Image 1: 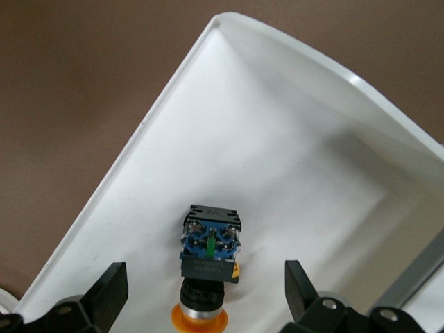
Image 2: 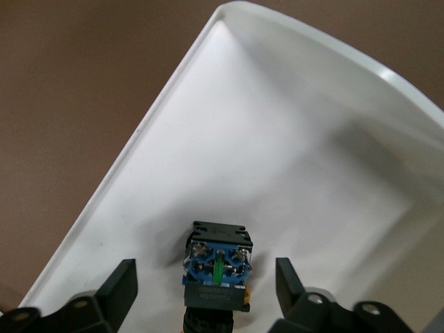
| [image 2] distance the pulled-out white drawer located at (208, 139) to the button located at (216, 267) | 3 in. |
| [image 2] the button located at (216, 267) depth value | 6 in. |
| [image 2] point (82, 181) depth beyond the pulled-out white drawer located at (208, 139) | 8 in. |
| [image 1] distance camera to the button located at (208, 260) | 6 in. |
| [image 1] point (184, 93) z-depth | 7 in. |
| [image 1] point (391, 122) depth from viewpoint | 5 in. |
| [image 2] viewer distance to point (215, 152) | 6 in. |
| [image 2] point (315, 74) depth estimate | 5 in. |
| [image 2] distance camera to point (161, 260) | 7 in. |
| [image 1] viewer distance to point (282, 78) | 7 in. |
